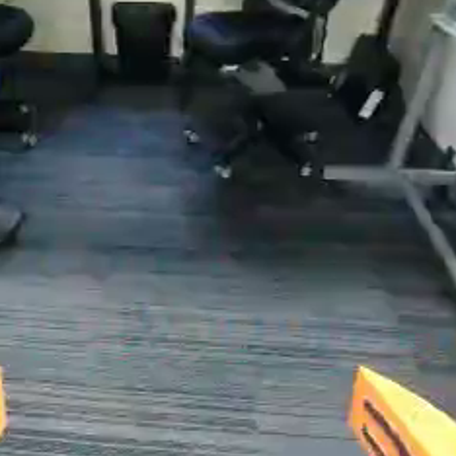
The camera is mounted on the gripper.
> Would the waste bin go between two walls 1.7 feet apart?
Yes.
